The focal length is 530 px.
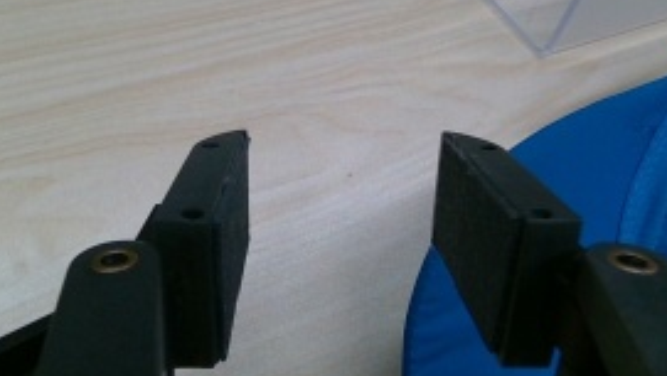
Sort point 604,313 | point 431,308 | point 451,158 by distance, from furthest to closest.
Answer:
1. point 431,308
2. point 451,158
3. point 604,313

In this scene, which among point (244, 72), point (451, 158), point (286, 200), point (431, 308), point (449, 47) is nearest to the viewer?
point (451, 158)

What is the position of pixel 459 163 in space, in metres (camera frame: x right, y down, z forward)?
(0.023, -0.005, 0.100)

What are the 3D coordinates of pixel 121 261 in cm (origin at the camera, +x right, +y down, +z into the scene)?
(-2.9, 1.0, 7.2)

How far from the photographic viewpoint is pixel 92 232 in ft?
0.515

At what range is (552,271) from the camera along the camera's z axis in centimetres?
8.0

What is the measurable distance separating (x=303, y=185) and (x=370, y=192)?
0.022 m

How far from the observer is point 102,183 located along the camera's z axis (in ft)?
0.547

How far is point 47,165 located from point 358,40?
4.95 inches

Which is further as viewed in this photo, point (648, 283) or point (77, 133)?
point (77, 133)

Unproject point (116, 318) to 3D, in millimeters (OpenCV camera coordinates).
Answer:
(-25, 15, 61)

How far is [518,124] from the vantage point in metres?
0.202

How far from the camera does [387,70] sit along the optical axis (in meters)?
0.210

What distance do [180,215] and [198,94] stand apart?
0.403 ft

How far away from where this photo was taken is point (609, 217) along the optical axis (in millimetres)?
154

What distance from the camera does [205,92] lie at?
7.58 inches

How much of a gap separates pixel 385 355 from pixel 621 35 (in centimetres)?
18.2

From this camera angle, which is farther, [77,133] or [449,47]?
[449,47]

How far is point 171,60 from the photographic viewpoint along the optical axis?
19.9 centimetres

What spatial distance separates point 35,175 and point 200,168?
0.333ft

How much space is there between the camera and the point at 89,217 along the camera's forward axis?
0.159 meters

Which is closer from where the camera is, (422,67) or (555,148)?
(555,148)

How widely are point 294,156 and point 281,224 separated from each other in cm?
2.7
